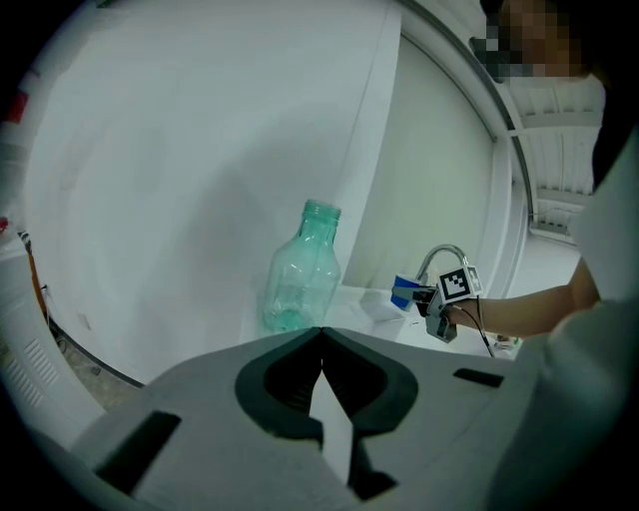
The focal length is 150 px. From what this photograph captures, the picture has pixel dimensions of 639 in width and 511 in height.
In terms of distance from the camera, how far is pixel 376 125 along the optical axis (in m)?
0.34

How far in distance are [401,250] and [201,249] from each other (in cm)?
75.8

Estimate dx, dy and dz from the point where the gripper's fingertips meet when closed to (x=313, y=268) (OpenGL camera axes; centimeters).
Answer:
(-1.9, 2.8, -12.6)

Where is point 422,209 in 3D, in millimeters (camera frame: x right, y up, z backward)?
(511, 219, -647)

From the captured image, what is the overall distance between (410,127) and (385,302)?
0.81 meters

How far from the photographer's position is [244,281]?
1.165 ft

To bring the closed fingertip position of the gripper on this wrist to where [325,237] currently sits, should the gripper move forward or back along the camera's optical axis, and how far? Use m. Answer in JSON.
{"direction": "forward", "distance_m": 0.133}

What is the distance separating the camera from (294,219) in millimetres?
354

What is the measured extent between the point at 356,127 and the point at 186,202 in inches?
18.70

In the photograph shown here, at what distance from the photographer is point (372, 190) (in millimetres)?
545

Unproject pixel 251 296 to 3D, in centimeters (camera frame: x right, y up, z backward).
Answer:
(-14.5, -9.3, -29.5)

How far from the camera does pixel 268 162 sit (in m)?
0.31

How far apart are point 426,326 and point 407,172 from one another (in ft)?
2.07

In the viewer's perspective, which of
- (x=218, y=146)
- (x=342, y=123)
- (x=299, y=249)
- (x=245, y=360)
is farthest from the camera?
(x=342, y=123)

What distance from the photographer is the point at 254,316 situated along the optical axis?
0.804ft

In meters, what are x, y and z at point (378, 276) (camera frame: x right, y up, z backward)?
(0.267, -0.108, -0.650)

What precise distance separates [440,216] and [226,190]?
986 mm

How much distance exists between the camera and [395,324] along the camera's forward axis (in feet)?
1.27

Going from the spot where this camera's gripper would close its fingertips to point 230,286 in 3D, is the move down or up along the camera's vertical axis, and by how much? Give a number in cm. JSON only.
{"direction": "down", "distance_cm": 3.4}

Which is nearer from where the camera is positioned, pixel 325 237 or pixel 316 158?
pixel 325 237

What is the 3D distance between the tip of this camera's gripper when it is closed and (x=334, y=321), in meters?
0.26

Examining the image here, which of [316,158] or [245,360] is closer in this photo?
[245,360]

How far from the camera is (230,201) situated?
305 millimetres

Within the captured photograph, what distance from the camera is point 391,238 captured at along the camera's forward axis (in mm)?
623

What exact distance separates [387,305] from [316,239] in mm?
376

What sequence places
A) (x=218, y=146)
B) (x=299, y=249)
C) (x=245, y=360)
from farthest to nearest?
(x=218, y=146), (x=299, y=249), (x=245, y=360)

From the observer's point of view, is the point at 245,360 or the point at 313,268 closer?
the point at 245,360
